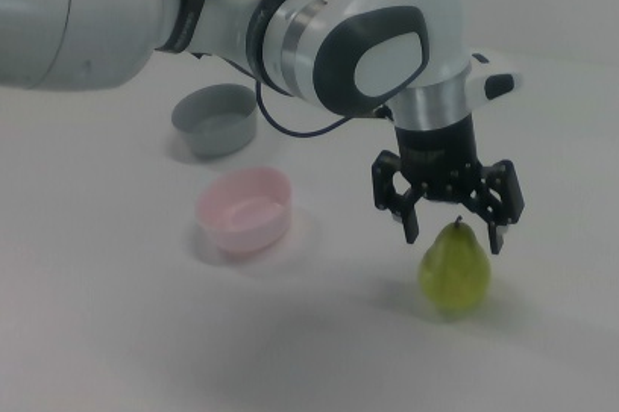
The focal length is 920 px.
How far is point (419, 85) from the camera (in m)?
0.81
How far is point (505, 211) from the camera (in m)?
0.89
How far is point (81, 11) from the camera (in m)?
0.56
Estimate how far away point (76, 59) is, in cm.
56.8
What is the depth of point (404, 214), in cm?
93.8
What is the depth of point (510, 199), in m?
0.88
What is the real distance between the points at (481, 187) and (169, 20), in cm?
35.7
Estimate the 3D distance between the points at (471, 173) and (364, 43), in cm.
21.9
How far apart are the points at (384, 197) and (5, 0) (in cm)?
48.7
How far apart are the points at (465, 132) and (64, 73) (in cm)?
39.7
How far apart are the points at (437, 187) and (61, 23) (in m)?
0.45
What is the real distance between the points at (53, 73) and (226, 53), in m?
0.24
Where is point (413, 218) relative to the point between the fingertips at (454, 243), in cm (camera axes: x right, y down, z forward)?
-4.2, -2.4, 0.9
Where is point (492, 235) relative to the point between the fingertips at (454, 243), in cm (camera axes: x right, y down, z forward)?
3.5, -1.4, -4.0
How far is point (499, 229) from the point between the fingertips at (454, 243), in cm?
6.3
